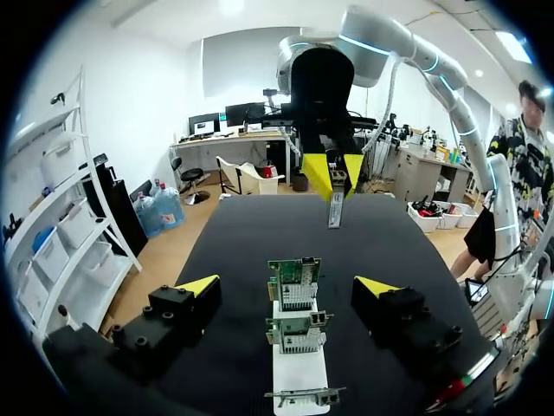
The surface at (335,278) or the surface at (260,206): which one is nearer the camera? Answer: surface at (335,278)
Taking depth into account, what's the distance between the surface at (335,278) and the surface at (170,135)? I need it in millimeters. Just the number. Answer: 2848
Compute the depth of the surface at (170,135) in camera coordinates. I need it in millimeters. Just the number. Answer: 2147
how far past the surface at (340,212) is the surface at (252,303), depth-wise
I need it in millimeters. Just the number. Answer: 148
Give me the depth of the surface at (241,147). I need it in millimeters. Just the number. Answer: 2790
Less than 5000 mm from the camera: is that where the surface at (208,120) is? Write 1 for yes and 0 for no. Answer: 1
